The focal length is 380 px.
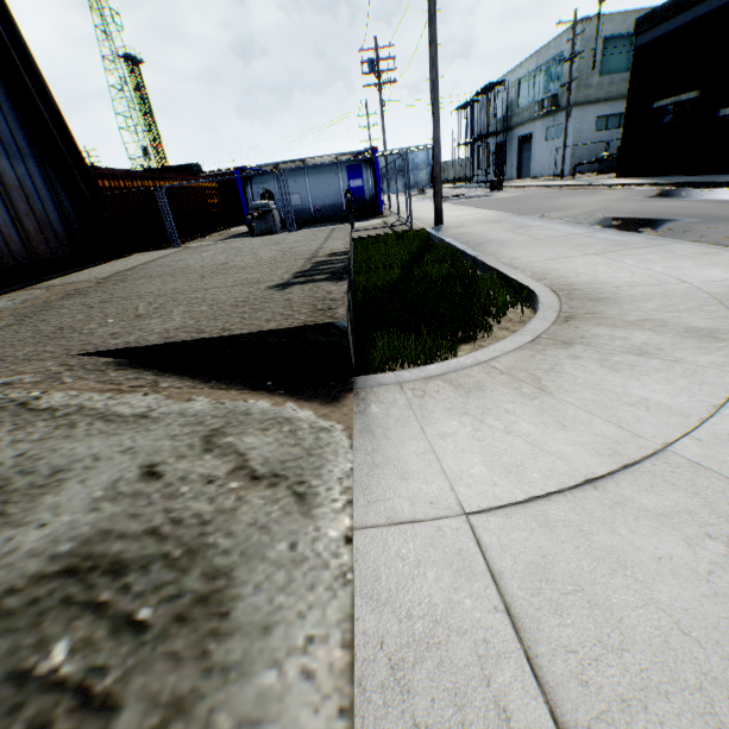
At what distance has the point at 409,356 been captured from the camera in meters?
3.43

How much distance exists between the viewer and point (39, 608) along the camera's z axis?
129 cm

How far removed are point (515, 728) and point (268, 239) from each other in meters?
9.75

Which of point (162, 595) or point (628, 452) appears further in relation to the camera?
point (628, 452)

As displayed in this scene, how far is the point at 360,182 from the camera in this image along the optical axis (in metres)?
18.4

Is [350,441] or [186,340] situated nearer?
[350,441]

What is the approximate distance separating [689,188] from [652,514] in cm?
1823

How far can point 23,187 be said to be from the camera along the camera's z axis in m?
7.40

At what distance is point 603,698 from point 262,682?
39.3 inches

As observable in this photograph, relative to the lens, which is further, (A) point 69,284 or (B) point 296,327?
(A) point 69,284

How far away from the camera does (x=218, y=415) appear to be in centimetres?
243

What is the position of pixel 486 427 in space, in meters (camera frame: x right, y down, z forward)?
(0.73, 0.38, 2.30)

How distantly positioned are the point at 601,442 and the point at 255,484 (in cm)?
184

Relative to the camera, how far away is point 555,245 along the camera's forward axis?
6.90m

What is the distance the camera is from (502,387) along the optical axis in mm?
2702

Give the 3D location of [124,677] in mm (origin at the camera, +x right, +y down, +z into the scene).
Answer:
(-725, 942, 1148)

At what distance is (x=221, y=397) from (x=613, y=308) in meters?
3.72

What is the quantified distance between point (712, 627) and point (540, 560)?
503 millimetres

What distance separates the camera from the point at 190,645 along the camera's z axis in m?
1.25

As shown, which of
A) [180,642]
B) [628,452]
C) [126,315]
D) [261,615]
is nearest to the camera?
[180,642]

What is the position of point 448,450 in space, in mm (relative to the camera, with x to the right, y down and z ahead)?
(474, 480, 2158)

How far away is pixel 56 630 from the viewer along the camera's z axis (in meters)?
1.24

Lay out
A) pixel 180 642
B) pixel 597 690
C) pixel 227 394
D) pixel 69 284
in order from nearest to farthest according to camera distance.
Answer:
pixel 597 690 < pixel 180 642 < pixel 227 394 < pixel 69 284
